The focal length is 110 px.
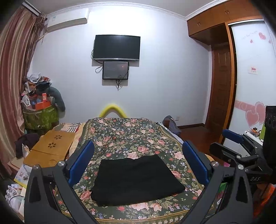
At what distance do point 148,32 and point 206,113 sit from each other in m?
2.215

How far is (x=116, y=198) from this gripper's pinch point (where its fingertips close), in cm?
26.8

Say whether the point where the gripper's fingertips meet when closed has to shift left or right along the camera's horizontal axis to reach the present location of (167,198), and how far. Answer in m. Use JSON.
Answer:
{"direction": "right", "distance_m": 0.100}

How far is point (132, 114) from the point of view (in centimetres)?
184.4

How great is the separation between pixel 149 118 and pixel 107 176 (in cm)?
163.5

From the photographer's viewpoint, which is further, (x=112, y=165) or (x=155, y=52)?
(x=155, y=52)

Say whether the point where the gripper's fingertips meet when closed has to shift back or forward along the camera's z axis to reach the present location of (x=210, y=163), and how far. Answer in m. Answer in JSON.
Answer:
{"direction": "back", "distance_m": 0.064}

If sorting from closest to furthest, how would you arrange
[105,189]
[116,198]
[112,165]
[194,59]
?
[116,198], [105,189], [112,165], [194,59]

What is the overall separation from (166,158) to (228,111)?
125.0 cm

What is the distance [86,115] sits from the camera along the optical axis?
164.9cm

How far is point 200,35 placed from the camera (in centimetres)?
145.5

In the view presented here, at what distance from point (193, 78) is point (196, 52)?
0.619m

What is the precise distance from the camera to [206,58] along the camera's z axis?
6.151 ft

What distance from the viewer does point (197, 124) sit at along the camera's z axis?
2.314 meters

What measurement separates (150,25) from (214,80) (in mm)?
1781

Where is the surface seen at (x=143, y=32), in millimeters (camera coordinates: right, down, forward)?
(88, -1361, 1470)

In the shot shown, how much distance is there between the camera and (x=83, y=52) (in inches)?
53.42

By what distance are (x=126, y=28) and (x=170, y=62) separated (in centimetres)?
99.0

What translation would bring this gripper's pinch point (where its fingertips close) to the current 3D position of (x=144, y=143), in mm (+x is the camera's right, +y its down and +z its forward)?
(35, 163, 492)

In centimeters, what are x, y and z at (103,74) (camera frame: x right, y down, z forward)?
(-53.4, -54.9, 147.2)

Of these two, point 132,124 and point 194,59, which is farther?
point 194,59

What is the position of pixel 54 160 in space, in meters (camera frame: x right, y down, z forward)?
(-0.539, 0.316, 0.461)

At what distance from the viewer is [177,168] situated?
0.442 meters

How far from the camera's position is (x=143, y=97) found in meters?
1.797

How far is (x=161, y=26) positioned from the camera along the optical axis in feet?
4.866

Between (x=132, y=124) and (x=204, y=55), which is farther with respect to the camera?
(x=204, y=55)

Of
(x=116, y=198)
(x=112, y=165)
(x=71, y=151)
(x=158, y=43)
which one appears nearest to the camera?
(x=116, y=198)
